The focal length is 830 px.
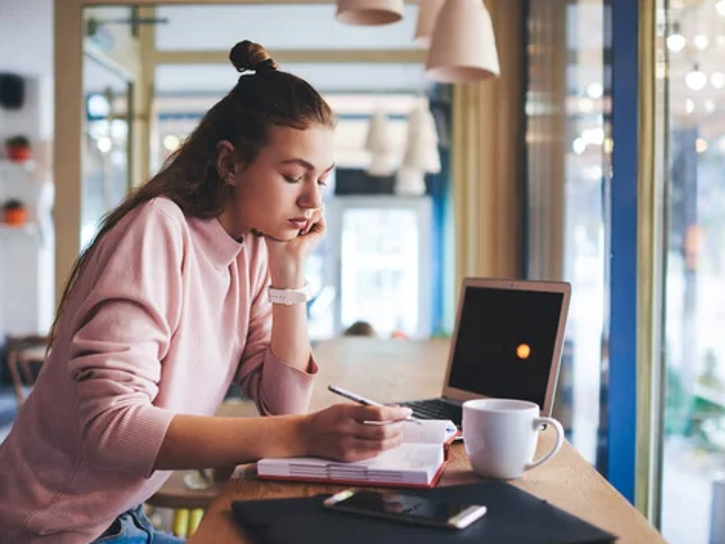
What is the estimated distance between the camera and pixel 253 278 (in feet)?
4.76

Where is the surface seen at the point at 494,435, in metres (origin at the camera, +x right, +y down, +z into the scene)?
(0.17, 0.21, 1.07)

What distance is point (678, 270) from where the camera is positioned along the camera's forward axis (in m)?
2.08

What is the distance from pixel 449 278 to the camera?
4.91 meters

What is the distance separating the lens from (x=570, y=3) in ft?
9.44

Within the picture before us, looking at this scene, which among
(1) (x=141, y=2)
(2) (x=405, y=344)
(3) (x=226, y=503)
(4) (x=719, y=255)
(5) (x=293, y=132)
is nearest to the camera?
(3) (x=226, y=503)

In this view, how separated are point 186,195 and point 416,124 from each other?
4.21 m

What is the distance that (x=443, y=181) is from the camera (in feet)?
23.1

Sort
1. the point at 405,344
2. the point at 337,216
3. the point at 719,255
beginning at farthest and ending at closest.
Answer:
the point at 337,216 → the point at 405,344 → the point at 719,255

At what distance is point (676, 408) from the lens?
211cm

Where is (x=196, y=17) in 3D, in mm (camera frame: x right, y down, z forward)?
(-860, -1321, 4286)

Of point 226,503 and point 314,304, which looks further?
point 314,304

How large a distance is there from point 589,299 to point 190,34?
113 inches

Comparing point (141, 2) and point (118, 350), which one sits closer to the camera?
point (118, 350)

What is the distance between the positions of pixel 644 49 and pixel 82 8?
112 inches

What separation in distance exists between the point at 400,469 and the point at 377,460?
5 centimetres

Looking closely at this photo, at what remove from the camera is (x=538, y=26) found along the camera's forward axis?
3345 mm

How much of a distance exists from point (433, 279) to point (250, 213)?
20.7 feet

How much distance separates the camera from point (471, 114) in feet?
15.1

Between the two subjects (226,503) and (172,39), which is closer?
(226,503)

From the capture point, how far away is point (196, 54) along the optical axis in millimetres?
4691

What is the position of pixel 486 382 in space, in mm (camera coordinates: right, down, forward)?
(243, 216, 1617)

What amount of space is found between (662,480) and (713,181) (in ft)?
2.61
